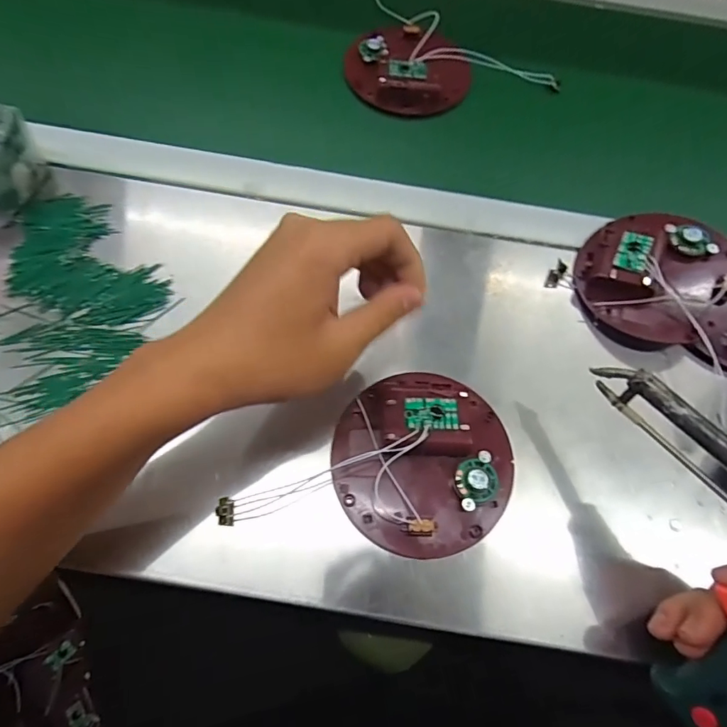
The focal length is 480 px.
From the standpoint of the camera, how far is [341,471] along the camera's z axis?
318 mm

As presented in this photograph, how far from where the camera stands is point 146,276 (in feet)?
1.21

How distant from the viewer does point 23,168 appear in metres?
0.38

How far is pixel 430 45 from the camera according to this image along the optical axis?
45.5 cm

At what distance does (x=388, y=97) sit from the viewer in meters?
0.45

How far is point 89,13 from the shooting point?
26.44 inches

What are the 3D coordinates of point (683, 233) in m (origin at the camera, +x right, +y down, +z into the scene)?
(0.255, -0.103, 0.380)

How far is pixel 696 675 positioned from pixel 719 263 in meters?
0.29

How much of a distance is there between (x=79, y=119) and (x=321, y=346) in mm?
736

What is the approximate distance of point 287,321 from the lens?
0.23m

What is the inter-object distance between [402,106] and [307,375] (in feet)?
1.10

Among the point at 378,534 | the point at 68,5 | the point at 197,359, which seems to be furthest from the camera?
the point at 68,5

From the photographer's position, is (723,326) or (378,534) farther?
(723,326)

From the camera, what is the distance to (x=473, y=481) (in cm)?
31.1

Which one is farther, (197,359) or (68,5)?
(68,5)

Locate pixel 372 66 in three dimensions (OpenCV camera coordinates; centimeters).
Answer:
(0.9, -28.9, 46.4)

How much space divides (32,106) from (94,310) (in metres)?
0.58

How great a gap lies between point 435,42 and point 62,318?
1.362 ft

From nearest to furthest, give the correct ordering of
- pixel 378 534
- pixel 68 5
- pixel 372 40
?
pixel 378 534
pixel 372 40
pixel 68 5

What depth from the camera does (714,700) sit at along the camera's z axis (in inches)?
10.01

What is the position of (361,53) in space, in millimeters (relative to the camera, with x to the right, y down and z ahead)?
(-2, -303, 467)

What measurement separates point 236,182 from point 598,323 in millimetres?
322

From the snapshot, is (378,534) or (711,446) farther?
(378,534)
